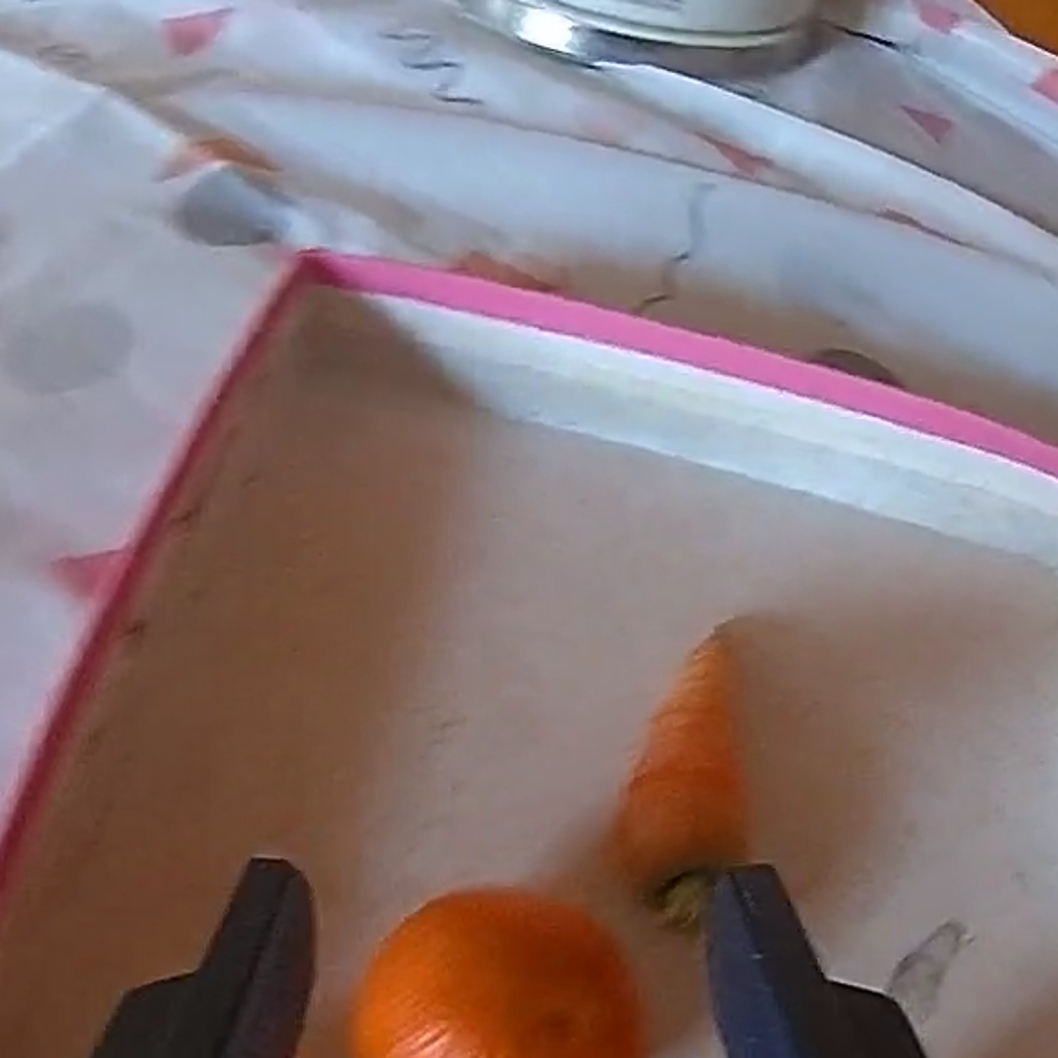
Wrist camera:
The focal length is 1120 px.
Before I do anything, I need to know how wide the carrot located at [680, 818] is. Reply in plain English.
About 1.8 cm.

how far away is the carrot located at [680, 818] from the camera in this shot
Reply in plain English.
Looks like 16.8 cm.

